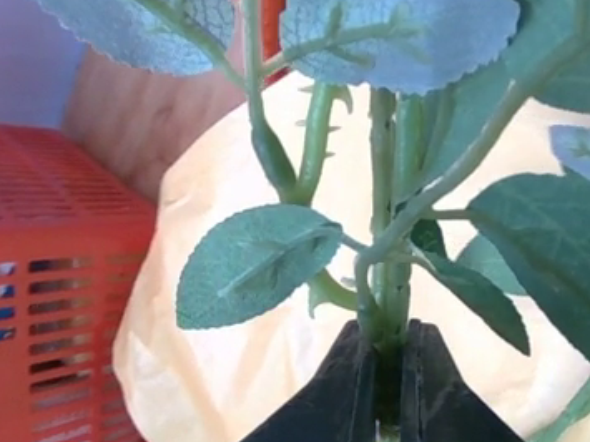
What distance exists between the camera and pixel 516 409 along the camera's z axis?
28.2cm

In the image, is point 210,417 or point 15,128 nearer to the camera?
point 210,417

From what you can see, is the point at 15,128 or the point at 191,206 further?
the point at 15,128

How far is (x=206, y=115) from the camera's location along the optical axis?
18.97 inches

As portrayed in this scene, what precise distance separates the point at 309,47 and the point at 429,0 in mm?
20

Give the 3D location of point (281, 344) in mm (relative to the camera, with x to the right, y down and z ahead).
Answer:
(-6, 70, 404)

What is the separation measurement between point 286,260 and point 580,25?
0.058m

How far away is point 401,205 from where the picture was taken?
11.6 cm

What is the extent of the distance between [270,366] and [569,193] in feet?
1.056

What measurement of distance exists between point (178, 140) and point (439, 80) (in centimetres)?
43.6

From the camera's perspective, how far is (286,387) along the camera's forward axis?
1.339ft

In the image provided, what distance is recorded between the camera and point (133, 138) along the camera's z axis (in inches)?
23.03

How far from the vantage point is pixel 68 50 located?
0.674 metres

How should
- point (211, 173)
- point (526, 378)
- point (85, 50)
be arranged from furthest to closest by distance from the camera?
point (85, 50), point (211, 173), point (526, 378)

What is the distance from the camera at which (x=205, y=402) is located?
1.507ft

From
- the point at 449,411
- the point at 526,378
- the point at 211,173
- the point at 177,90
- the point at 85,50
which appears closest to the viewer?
the point at 449,411

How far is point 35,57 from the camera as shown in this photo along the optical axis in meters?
0.674

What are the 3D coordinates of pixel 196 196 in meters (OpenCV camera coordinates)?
(-0.054, -0.013, 0.420)

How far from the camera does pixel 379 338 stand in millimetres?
126

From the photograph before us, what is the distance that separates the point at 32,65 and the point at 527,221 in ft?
2.121

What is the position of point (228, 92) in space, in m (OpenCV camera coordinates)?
(-0.039, -0.080, 0.457)

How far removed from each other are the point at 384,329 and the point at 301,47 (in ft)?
0.171

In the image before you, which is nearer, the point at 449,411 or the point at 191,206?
the point at 449,411
